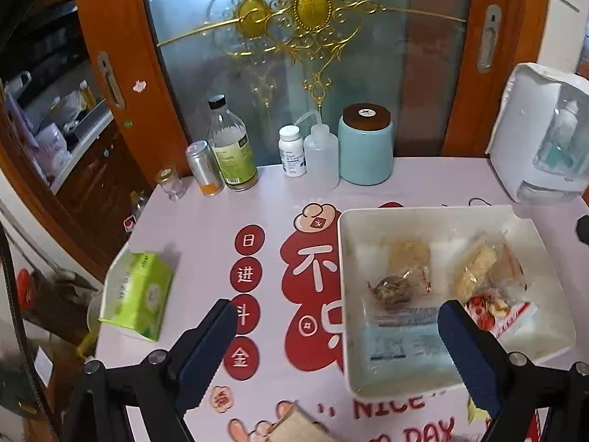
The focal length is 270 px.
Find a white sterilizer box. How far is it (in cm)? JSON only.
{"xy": [547, 138], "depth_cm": 34.5}
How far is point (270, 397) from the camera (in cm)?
28.6
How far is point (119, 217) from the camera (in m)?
1.097
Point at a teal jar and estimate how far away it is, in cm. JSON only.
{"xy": [366, 128], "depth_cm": 42.1}
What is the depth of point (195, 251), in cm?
42.8
